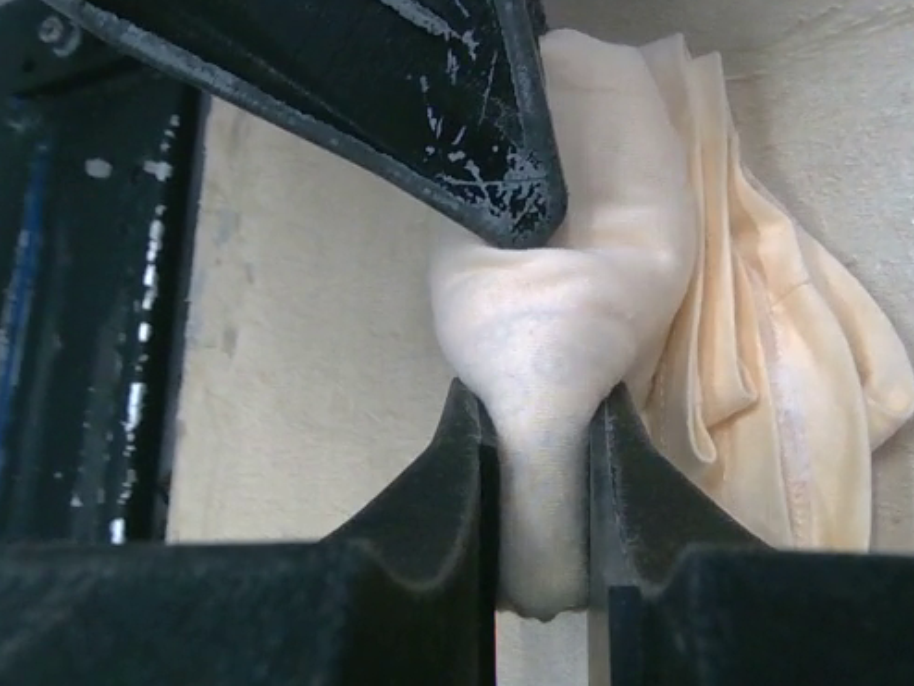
How close are the fingertips to the cloth located at [681, 300], distance-wise?
1: 19 millimetres
2: 31 millimetres
3: 12 millimetres
4: 49 millimetres
=> 2
